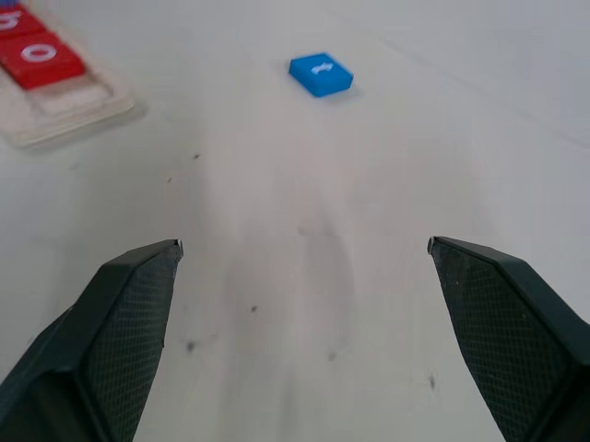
<question>Work out which of the spot at pixel [474, 284] and the spot at pixel [163, 122] is closer to the camera.</question>
<answer>the spot at pixel [474, 284]</answer>
<question>Depth of the spot at pixel [28, 115] from the viewer?</question>
<answer>18.3 cm</answer>
<question>Tell me how far into the scene the spot at pixel [29, 67] sits, measured from the camera.</question>
<answer>19.1 cm</answer>
<question>Depth of the spot at pixel [208, 423] from the viewer?</question>
<answer>11.9 cm</answer>
<question>In this picture, how far from the camera is the spot at pixel [89, 118]?</question>
<answer>18.9 cm</answer>
<question>Could you estimate how far the spot at pixel [76, 169] is from the camera?</question>
<answer>17.0 cm</answer>
